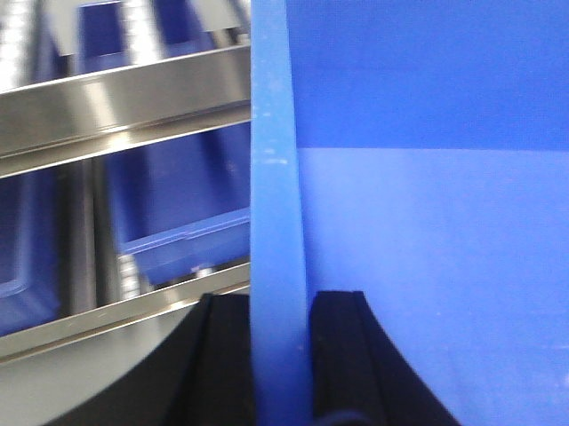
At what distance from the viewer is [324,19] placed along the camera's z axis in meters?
0.235

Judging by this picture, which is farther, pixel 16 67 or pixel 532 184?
pixel 16 67

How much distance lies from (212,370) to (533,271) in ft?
0.971

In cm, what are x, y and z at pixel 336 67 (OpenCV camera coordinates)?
(3.7, -7.6, 26.6)

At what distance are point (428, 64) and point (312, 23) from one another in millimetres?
79

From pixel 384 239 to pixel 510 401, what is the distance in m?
0.120

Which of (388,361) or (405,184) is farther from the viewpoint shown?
(405,184)

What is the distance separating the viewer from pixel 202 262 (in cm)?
86.8

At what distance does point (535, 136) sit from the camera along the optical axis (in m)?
0.339

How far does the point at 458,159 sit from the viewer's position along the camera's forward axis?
34.6cm

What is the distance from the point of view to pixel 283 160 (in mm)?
129

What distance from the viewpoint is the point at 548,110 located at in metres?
0.312

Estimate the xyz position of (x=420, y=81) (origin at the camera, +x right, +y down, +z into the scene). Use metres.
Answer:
(0.093, -0.071, 0.280)

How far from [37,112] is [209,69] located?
17.0 centimetres

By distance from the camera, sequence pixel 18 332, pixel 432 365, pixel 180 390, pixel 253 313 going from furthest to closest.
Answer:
pixel 18 332 > pixel 432 365 > pixel 253 313 > pixel 180 390

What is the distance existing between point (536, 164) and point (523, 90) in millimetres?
83

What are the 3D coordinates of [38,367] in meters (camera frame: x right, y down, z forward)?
(-0.529, 0.393, 0.990)

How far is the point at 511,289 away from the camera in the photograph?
0.983 ft

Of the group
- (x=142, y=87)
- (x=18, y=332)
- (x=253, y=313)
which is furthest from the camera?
(x=18, y=332)

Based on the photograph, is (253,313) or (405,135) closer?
(253,313)

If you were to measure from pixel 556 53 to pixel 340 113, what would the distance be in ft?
0.428

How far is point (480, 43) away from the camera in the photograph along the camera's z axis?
9.89 inches

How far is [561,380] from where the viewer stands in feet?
0.892
